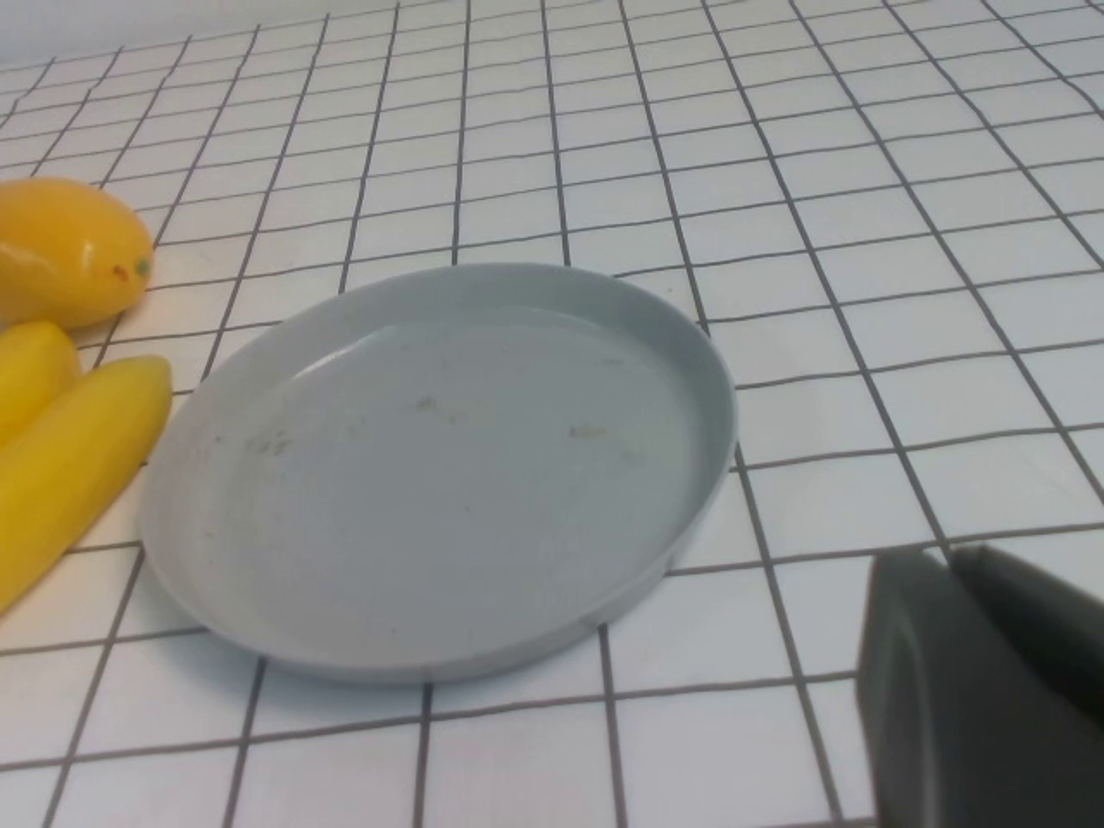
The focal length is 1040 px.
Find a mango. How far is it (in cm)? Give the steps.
Pixel: (64, 247)
Edges: (76, 181), (76, 330)
Size in the image = 330 - 181 = 149 px
True size ≈ 6.2 cm
Distance from the camera = focal length * true size / size in the image = 1040 * 6.2 / 149 = 43.3 cm
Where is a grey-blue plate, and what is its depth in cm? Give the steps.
Pixel: (439, 466)
Edges: (147, 473), (727, 473)
Size in the image = 727 - 147 = 580 px
True size ≈ 18.8 cm
Distance from the camera = focal length * true size / size in the image = 1040 * 18.8 / 580 = 33.7 cm
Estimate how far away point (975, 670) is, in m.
0.088
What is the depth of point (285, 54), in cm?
69.7
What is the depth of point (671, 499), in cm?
32.8
